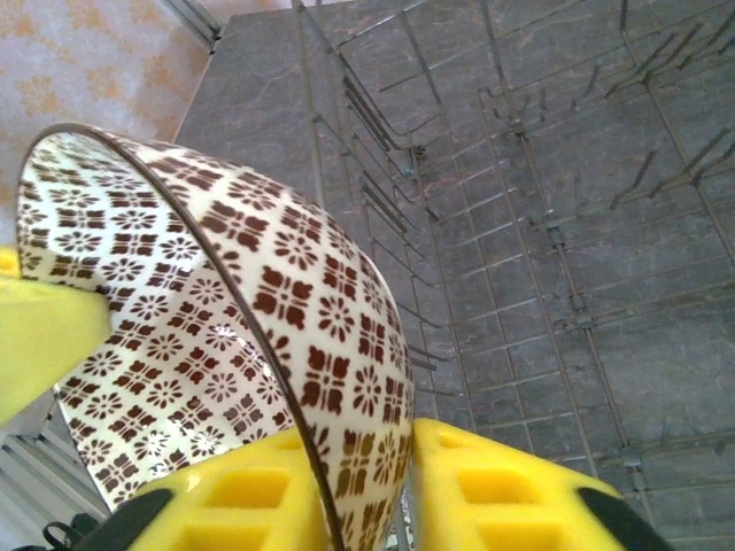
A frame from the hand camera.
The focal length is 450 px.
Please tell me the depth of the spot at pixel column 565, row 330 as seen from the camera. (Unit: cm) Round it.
38 cm
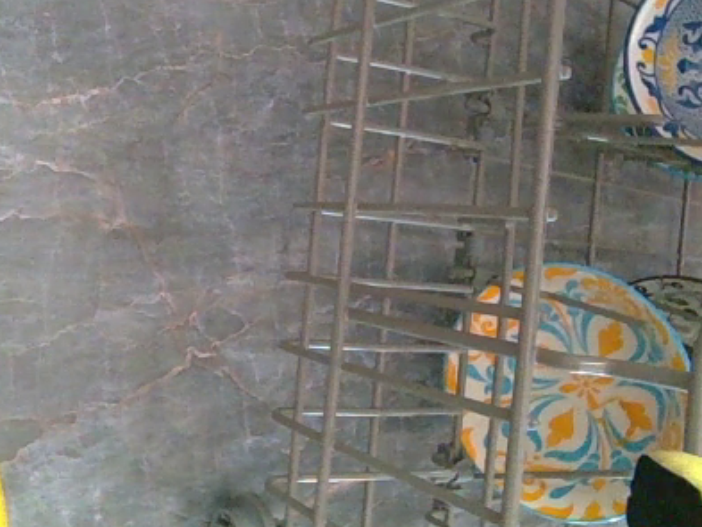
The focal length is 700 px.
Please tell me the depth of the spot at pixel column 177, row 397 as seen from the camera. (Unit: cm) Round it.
30 cm
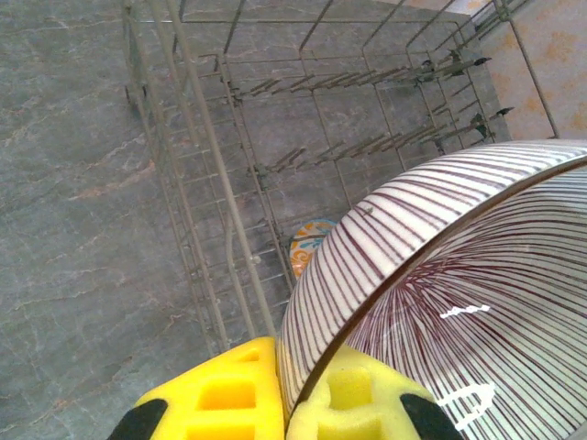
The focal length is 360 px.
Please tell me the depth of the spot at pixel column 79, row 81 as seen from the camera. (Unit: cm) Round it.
41 cm
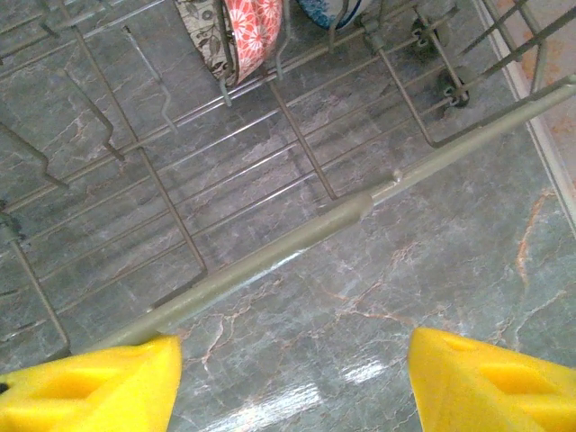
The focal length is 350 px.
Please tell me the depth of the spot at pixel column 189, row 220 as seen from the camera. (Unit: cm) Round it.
29 cm
